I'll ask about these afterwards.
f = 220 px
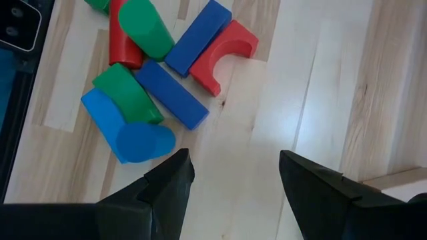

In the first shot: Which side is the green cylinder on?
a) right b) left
b) left
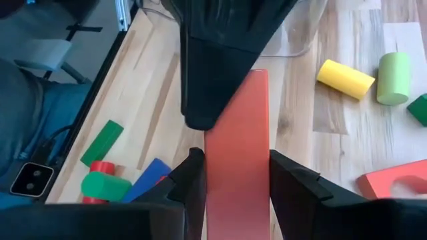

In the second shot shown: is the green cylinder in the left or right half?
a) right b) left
a) right
